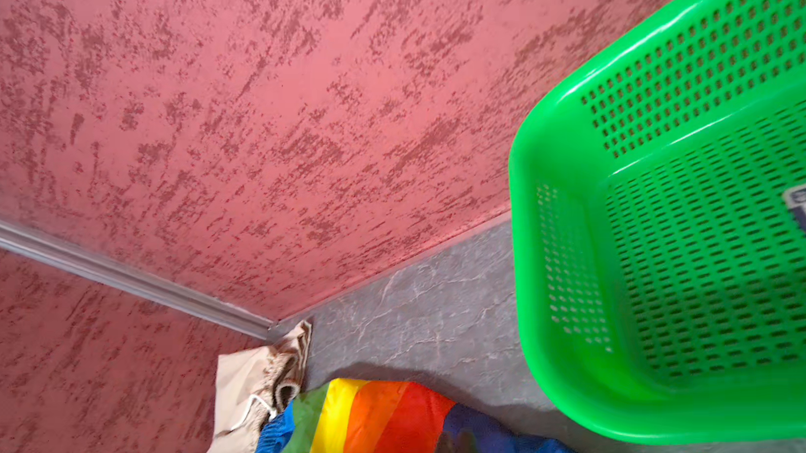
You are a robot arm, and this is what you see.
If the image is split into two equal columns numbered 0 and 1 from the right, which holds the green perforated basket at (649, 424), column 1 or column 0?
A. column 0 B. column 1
A
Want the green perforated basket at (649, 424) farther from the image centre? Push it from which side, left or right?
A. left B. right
A
